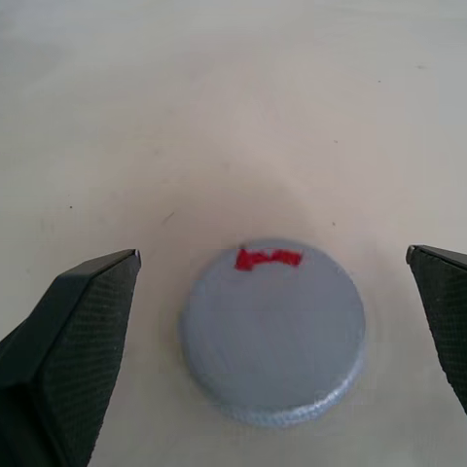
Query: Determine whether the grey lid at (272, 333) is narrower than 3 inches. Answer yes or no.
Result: Yes.
